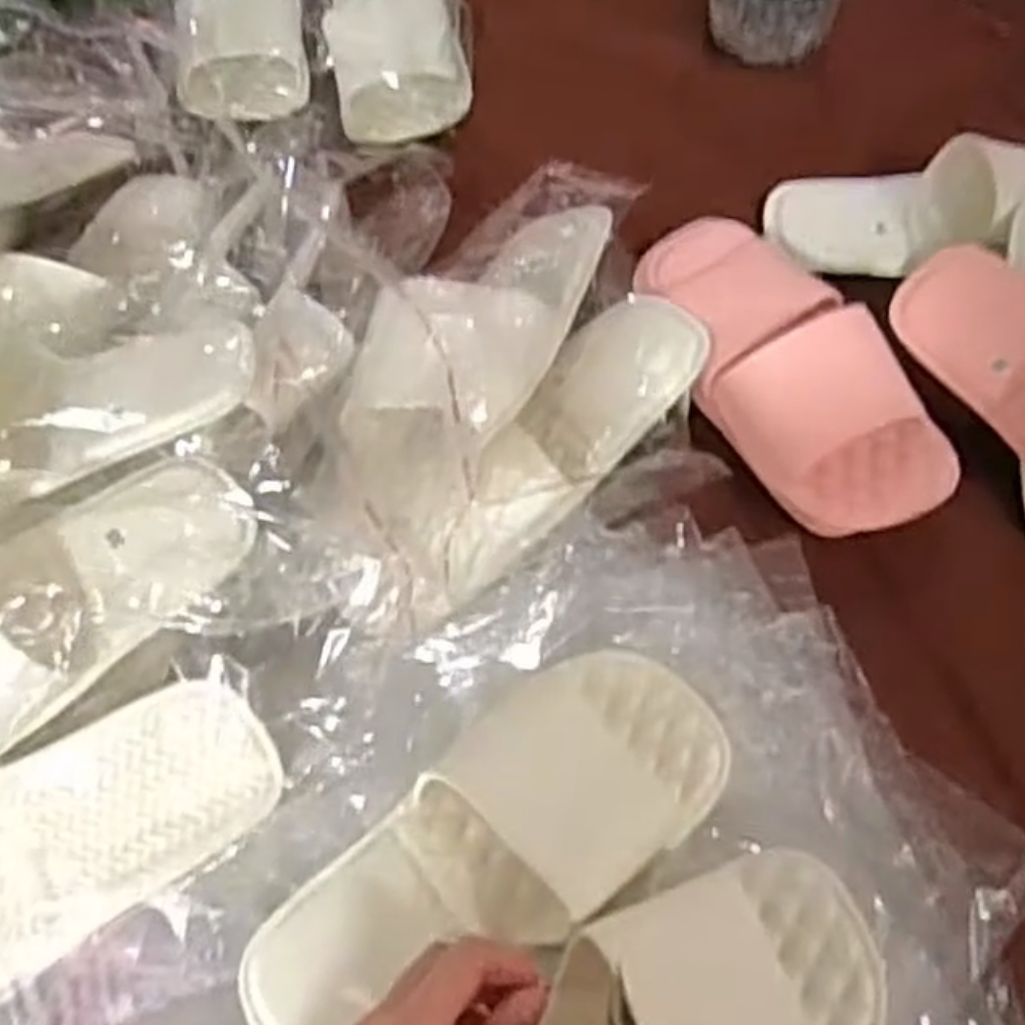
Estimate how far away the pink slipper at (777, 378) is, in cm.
68.2
